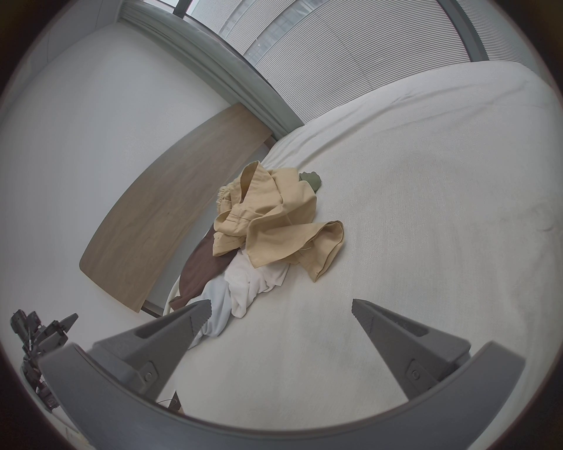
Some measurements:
Input: For this image, determine the depth of point (290, 343). No need to be exact. Spell it out.
Output: One hundred sixty millimetres.
Input: camera-to-point (255, 212) minus camera-to-point (303, 280)? No need to be exact. Spell it out.
Output: Forty millimetres.
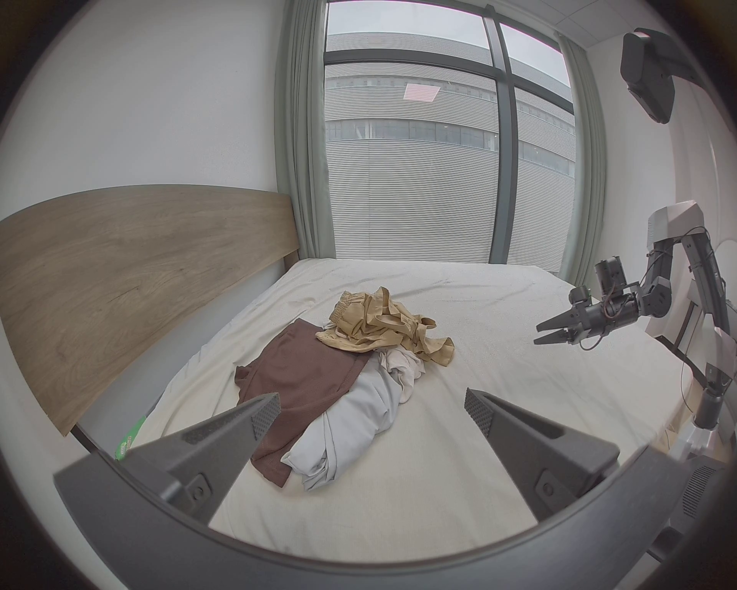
Input: For this image, determine the depth of point (306, 434). No need to be exact. Spell it out.
Output: Two hundred fifty-three millimetres.
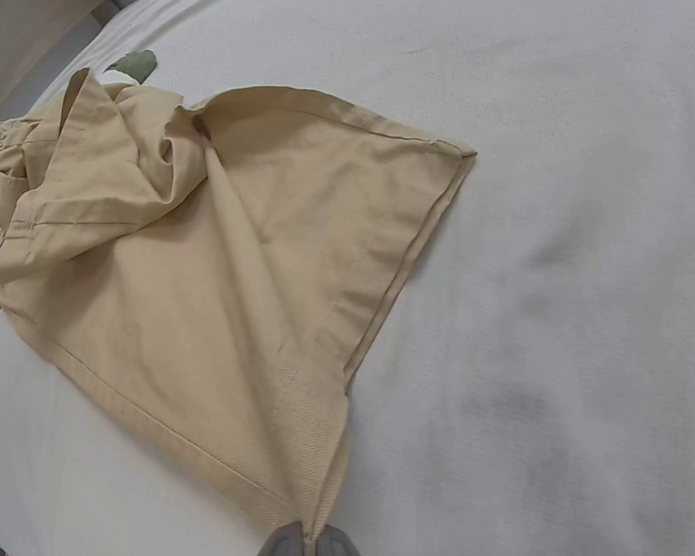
Input: For this image, determine the depth of point (259, 301). No need to be exact. Spell it out.
Output: One hundred forty-seven millimetres.
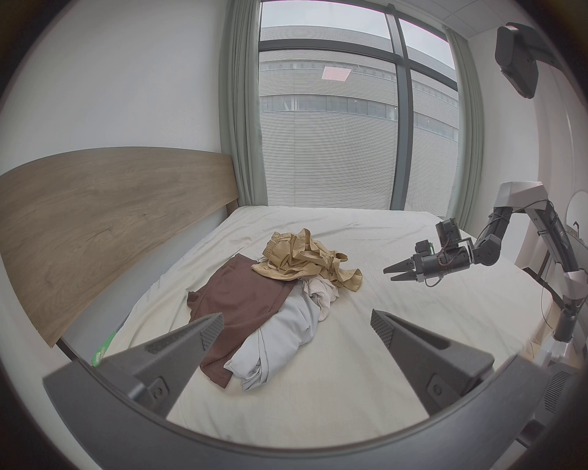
Input: For this image, determine the depth of point (306, 220). No need to be exact. Spell it out.
Output: One thousand seventy-one millimetres.
